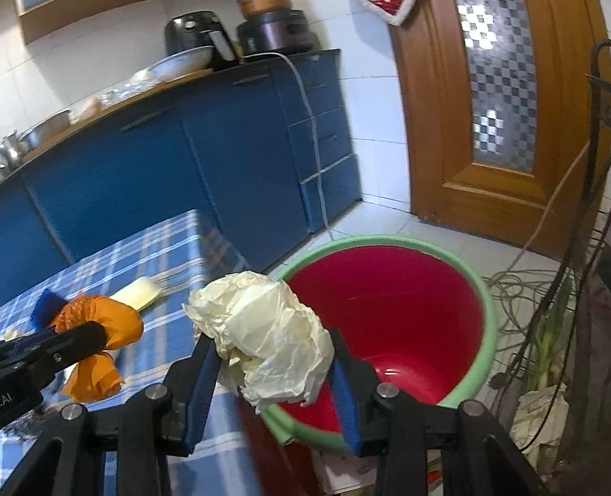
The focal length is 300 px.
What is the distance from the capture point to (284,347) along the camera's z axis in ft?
0.311

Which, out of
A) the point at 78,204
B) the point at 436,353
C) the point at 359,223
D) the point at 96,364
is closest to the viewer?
the point at 96,364

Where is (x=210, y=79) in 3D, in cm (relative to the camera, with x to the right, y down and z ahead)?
(-27.2, -51.7, 75.1)

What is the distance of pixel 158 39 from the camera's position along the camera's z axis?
95.3cm

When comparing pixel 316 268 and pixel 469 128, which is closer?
pixel 316 268

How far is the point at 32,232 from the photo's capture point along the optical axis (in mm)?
497

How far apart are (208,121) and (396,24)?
713mm

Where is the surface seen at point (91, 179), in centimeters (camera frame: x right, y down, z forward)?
(-54.1, -18.6, 59.0)

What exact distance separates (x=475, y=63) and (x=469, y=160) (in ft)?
1.217

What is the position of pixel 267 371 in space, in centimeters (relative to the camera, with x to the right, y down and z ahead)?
(-1.2, 4.2, 9.4)

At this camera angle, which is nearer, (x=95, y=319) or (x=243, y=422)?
(x=95, y=319)

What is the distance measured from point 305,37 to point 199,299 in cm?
122.6

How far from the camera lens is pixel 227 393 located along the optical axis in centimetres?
19.9

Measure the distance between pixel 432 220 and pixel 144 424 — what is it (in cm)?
132.9

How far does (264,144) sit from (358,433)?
3.328ft

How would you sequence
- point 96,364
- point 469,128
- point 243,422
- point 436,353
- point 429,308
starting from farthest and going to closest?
point 469,128 > point 436,353 > point 429,308 > point 243,422 > point 96,364

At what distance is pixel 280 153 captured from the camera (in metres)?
1.041

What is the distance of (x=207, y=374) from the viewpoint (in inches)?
3.42

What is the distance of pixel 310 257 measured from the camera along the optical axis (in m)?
0.352

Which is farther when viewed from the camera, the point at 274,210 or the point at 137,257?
the point at 274,210

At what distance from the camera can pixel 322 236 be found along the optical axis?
1.328 meters

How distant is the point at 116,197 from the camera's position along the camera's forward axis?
65.8cm

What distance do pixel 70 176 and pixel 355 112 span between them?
1.152m
